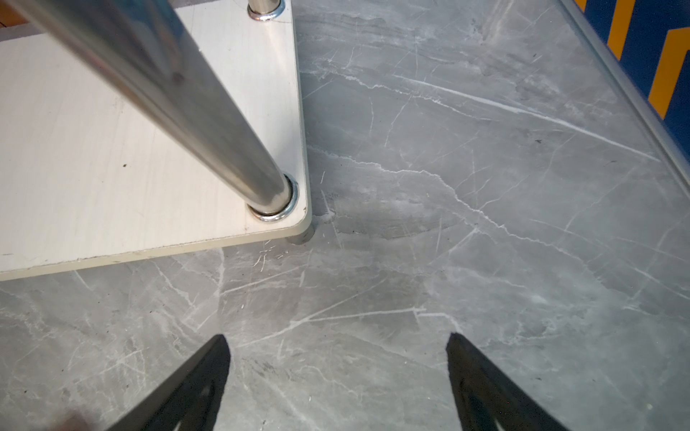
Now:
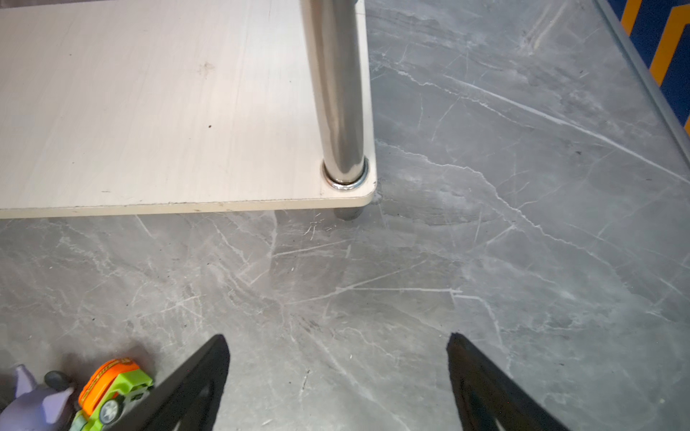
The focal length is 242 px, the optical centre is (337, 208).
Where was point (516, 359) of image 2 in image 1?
hidden
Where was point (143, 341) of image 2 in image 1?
[81, 410]
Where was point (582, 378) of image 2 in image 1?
[562, 391]
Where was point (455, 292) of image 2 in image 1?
[419, 311]
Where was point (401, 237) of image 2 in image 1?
[358, 256]
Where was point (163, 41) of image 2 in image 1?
[77, 75]
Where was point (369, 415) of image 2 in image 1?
out of view
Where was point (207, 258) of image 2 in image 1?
[150, 305]
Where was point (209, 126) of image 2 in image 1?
[124, 165]
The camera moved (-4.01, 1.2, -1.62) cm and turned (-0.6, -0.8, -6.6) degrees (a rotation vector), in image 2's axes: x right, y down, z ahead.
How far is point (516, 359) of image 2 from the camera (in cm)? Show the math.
Same point in image 1: hidden, so can't triangulate
Estimated depth ≈ 17.5 cm
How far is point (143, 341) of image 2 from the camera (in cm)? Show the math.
Same point in image 1: (81, 410)
Lens distortion: small, but non-square pixels can throw off triangulation
Estimated depth ≈ 19.2 cm
